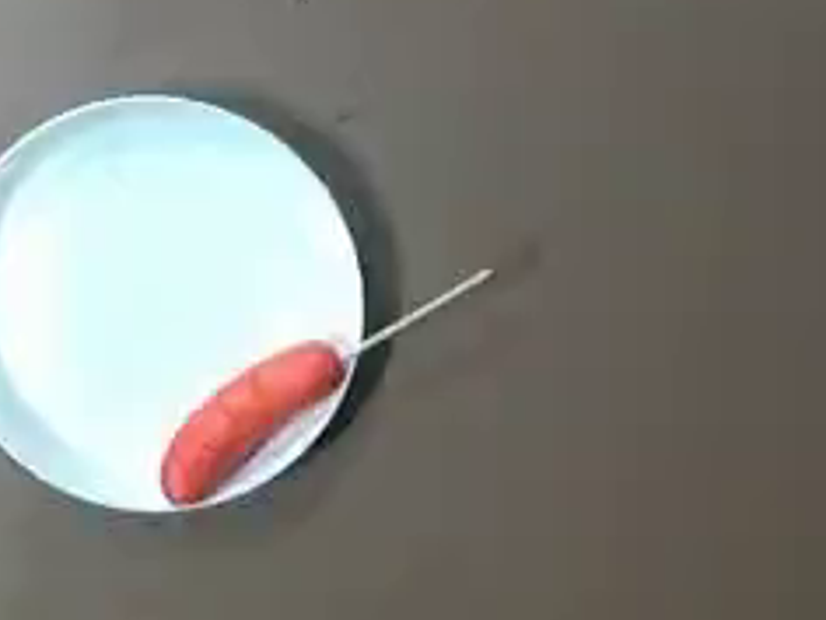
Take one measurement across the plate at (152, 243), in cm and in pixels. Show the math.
Physical size ≈ 13.6 cm
Edge pixels: (11, 151), (223, 380)
Apparent size = √((223 − 11)² + (380 − 151)²) = 312 px
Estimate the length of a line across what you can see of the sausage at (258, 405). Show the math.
Physical size ≈ 9.5 cm
Edge pixels: (163, 486), (331, 344)
Apparent size = √((331 − 163)² + (486 − 344)²) = 220 px
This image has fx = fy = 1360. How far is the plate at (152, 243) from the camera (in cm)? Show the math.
Depth = focal length × physical size ÷ apparent size = 1360 × 13.6 ÷ 312 = 59.3 cm
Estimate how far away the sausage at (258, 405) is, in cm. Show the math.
Depth = focal length × physical size ÷ apparent size = 1360 × 9.5 ÷ 220 = 58.7 cm
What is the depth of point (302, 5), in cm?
58.5
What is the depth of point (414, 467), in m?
0.607
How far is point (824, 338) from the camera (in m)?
0.592
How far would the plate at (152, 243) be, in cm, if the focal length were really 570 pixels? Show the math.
Depth = focal length × physical size ÷ apparent size = 570 × 13.6 ÷ 312 = 24.8 cm
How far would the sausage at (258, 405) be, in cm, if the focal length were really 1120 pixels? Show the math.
Depth = focal length × physical size ÷ apparent size = 1120 × 9.5 ÷ 220 = 48.4 cm
